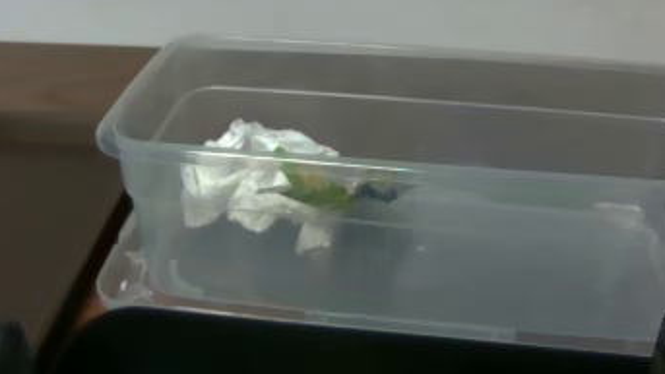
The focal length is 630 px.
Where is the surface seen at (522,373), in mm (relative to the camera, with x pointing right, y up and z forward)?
(78, -76, 265)

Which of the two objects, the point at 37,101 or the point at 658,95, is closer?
the point at 658,95

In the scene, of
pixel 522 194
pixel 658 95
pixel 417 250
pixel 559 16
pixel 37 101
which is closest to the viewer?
pixel 522 194

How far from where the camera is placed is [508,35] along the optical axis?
58.8 cm

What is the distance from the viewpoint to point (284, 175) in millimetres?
276

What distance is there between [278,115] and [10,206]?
6.86 inches

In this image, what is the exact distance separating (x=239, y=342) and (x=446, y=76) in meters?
0.195

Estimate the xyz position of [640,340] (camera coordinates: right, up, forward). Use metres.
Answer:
(0.149, -0.074, 0.310)

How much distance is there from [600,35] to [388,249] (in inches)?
16.09

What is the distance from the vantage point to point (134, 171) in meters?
0.282

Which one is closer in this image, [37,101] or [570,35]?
[37,101]

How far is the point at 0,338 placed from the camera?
0.091m

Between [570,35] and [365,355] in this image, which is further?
[570,35]

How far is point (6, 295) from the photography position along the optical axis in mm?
327

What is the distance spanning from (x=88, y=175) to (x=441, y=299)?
0.249 m

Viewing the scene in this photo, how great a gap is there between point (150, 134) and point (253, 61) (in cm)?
8.6

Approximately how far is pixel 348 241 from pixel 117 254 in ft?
0.440

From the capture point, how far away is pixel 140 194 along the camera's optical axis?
0.958ft

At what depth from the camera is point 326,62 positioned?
1.213ft

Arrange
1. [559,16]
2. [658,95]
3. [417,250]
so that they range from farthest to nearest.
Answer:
[559,16], [658,95], [417,250]

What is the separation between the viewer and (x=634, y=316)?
0.304 m

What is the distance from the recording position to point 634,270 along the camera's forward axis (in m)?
0.289

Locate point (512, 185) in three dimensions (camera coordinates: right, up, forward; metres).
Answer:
(0.076, 0.001, 0.268)
